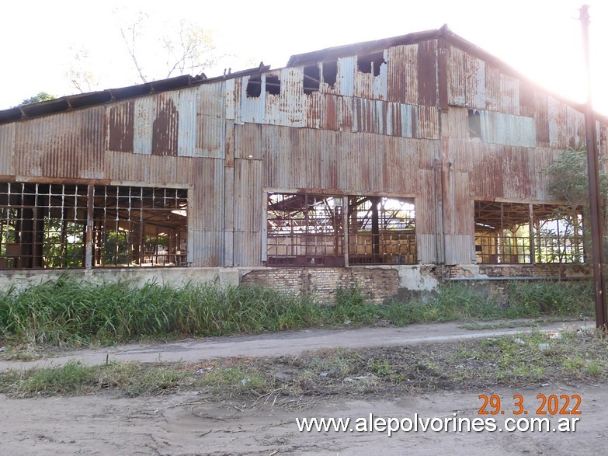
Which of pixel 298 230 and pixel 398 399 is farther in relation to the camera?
pixel 298 230

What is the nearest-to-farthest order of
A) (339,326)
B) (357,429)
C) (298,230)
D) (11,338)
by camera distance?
(357,429)
(11,338)
(339,326)
(298,230)

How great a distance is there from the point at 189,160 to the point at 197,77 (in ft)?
7.79

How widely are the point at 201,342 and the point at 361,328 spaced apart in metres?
3.95

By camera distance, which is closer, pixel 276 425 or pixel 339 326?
pixel 276 425

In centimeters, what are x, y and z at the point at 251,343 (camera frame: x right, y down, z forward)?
(-107, 234, 818)

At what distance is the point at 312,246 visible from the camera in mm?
12031

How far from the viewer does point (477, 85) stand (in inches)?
546

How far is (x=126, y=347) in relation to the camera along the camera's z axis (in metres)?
7.80

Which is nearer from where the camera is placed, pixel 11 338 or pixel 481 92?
pixel 11 338

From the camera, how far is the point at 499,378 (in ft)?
17.6

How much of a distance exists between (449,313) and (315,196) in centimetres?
506

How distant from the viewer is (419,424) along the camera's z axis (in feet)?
13.6

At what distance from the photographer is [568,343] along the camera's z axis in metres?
7.16

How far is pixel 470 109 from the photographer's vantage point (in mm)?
13711

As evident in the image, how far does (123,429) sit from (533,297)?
12.0 m

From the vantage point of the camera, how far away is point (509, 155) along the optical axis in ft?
45.6

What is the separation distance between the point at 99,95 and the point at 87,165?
1.86 meters

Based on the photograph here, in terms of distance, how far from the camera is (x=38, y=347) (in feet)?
24.3

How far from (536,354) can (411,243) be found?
22.4ft

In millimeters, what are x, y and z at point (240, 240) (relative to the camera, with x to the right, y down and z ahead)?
(-1766, 345, 11211)

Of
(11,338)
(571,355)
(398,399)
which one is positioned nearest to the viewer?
(398,399)

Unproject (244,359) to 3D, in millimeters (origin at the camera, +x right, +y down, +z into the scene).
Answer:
(-970, 2156, 6641)
